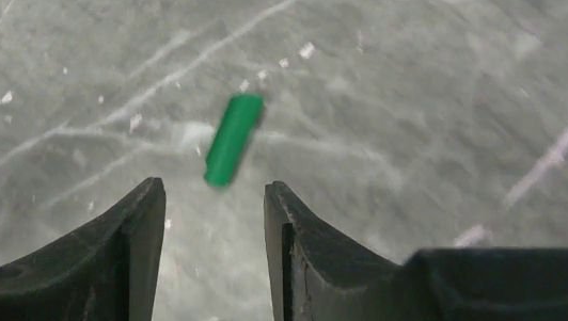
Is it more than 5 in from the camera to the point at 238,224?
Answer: Yes.
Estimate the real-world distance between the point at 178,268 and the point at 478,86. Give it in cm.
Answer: 14.9 cm.
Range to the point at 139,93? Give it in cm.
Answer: 20.5 cm.
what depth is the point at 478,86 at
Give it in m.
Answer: 0.195 m.
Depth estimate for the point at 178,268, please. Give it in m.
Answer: 0.206 m.
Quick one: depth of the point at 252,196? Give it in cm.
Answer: 20.3 cm.
